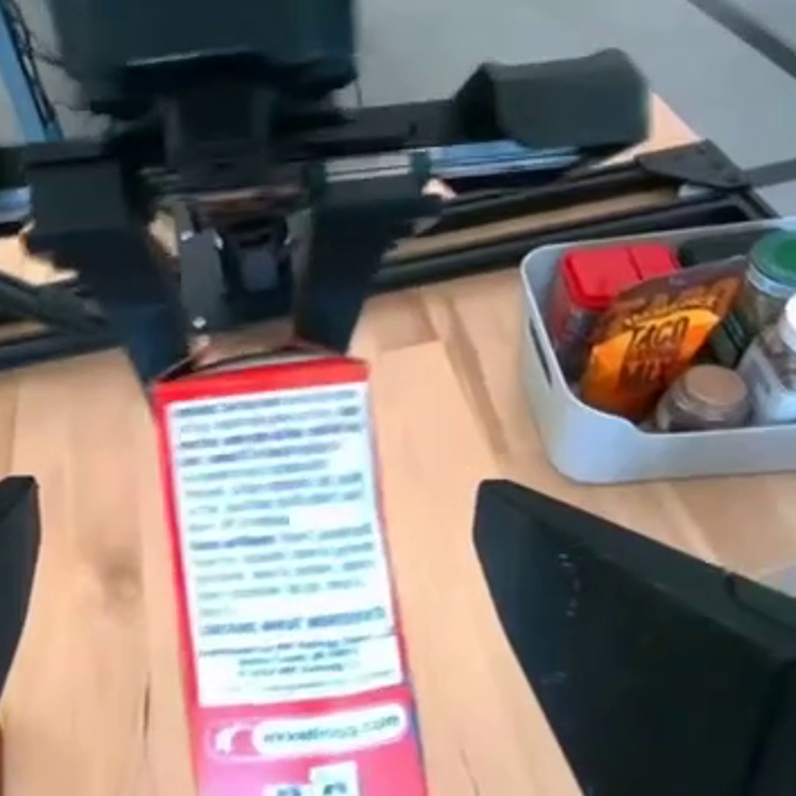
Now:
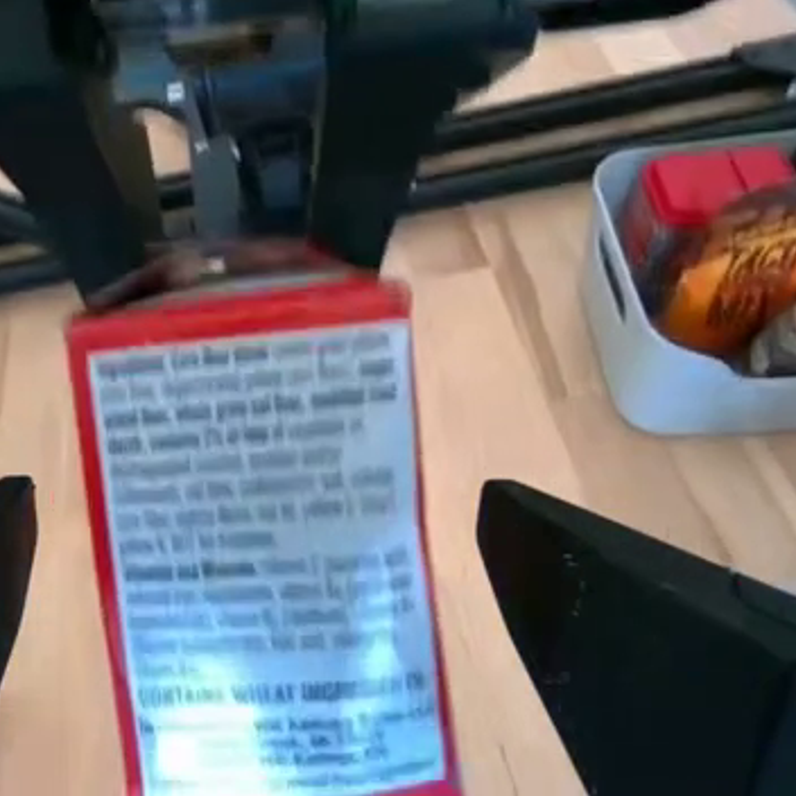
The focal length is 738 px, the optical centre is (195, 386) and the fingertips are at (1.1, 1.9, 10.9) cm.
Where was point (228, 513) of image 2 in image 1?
[258, 504]
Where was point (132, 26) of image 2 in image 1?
[173, 191]
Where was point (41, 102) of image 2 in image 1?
[116, 240]
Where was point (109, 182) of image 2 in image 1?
[165, 293]
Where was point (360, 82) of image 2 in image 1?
[332, 232]
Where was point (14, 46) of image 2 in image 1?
[102, 206]
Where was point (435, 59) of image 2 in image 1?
[380, 219]
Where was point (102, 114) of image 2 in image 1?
[154, 245]
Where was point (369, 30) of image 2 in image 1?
[336, 199]
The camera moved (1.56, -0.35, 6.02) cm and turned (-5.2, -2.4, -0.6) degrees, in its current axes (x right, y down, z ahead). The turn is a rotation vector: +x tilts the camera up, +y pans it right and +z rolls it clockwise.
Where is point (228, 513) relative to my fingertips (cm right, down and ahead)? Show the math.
Match in image 1: (258, 504)
Lens distortion: small
Corrected for the turn = (258, 504) rotated by (5.2, 2.4, 0.6) degrees = (288, 437)
Disparity in y = 437 - 513 = -76 px
Pixels from centre = 437 - 386 = 51 px
Depth = (focal length · move down - pixels from centre · move ahead) / disparity = (738 · (-0.35) - 51 · 6.02) / (-76) = (-258.3 - 307.02) / (-76) = -565.32 / (-76) = 7.4 cm
Right of the camera = (x - centre x) · depth / focal length = (228 - 195) · 7.4 / 738 = 0.3 cm
Down from the camera = (y - centre y) · depth / focal length = (513 - 386) · 7.4 / 738 = 1.3 cm
Offset = (right, down, depth) - fingertips = (0.3, 1.3, 7.4) - (1.1, 1.9, 10.9) = (-0.8, -0.6, -3.5) cm
Would closing now pinch that exact spot? maybe
